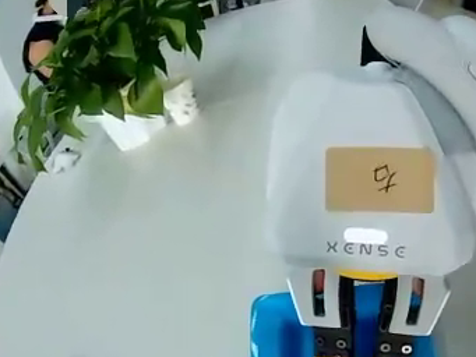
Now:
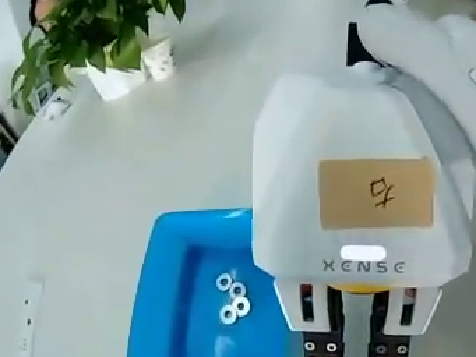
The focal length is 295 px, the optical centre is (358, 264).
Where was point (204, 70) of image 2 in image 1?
[233, 111]
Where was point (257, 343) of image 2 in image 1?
out of view
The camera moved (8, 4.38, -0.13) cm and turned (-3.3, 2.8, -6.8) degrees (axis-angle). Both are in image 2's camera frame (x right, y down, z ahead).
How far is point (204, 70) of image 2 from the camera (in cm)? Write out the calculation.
Same point in image 1: (233, 111)
Lens distortion: too large to triangulate
Depth by eye ≈ 38.5 cm
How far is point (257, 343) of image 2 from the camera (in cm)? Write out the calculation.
Same point in image 1: out of view, so can't triangulate
Depth by eye ≈ 21.8 cm
